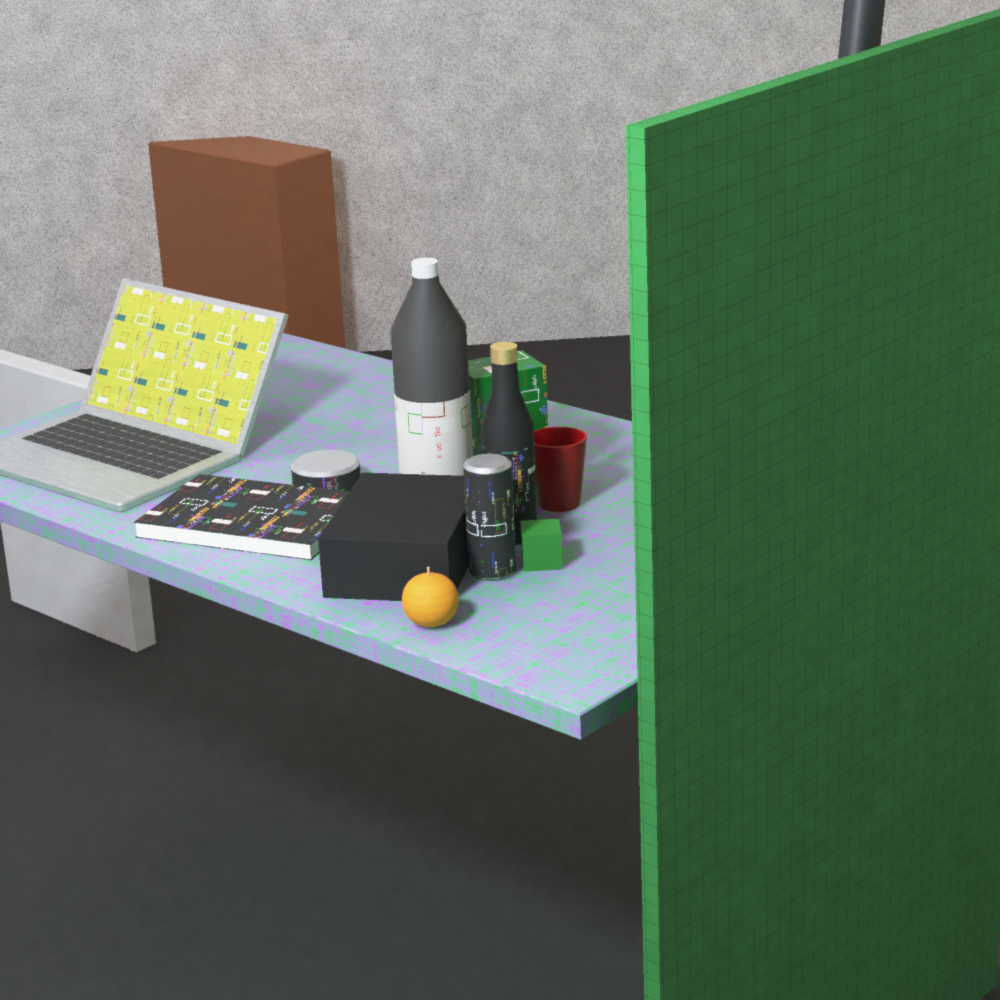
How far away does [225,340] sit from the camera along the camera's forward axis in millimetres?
2831

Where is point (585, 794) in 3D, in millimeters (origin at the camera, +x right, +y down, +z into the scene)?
(128, 440, 3239)

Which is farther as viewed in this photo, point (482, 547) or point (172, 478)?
point (172, 478)

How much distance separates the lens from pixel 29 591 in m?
3.914

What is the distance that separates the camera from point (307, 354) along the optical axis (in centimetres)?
317.0

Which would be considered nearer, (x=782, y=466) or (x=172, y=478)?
(x=782, y=466)

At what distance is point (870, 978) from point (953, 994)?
232mm

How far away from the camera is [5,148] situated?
4.983 m

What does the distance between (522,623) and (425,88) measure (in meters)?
2.911

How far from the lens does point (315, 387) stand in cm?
303.3

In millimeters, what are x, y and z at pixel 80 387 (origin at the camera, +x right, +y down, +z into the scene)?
(-698, -187, 3606)

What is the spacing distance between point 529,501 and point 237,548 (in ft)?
1.128

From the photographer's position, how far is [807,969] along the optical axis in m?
2.364

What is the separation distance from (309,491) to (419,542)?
0.326 meters

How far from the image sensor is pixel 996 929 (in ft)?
8.917

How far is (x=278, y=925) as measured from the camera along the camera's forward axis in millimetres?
2950

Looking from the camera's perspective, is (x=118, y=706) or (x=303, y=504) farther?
(x=118, y=706)
